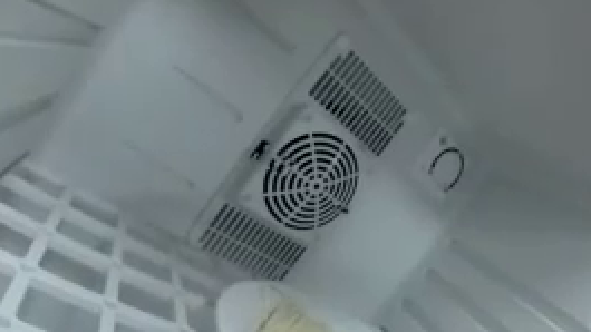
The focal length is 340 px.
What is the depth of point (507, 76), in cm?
19.7
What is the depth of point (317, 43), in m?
0.228
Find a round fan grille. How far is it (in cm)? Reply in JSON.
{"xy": [313, 172], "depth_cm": 25.3}
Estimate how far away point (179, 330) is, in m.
0.142
